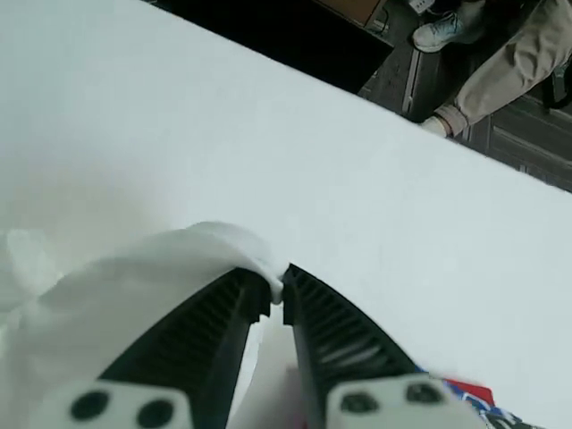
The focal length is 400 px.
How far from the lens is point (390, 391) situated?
7.9cm

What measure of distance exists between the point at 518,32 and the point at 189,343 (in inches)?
50.93

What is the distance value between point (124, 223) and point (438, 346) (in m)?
0.238

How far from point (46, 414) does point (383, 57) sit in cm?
98.7

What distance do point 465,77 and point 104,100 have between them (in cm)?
136.3

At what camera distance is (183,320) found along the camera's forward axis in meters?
0.103

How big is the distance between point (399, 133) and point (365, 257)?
0.124 meters

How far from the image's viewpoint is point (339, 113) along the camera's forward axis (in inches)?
13.79

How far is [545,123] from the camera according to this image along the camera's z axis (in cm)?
142.7

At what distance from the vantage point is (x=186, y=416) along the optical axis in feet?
0.238

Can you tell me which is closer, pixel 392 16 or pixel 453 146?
pixel 453 146

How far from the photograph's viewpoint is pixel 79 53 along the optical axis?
306 mm

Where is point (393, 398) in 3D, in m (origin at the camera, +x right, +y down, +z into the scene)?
(0.019, 0.035, 0.077)

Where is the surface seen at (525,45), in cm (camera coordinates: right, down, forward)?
(60.7, -44.7, 106.3)

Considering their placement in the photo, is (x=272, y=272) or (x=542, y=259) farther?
(x=542, y=259)

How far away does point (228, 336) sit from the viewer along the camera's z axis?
0.101m

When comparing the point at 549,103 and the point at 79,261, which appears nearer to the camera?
the point at 79,261

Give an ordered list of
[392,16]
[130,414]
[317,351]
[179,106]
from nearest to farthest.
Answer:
[130,414]
[317,351]
[179,106]
[392,16]

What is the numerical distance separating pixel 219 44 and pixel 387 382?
327 mm

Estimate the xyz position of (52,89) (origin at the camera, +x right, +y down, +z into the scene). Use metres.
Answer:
(-0.174, -0.090, 0.290)

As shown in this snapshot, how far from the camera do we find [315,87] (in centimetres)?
35.4

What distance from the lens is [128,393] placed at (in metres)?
0.076

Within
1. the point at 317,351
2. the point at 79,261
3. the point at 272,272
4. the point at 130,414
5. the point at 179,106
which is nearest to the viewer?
the point at 130,414
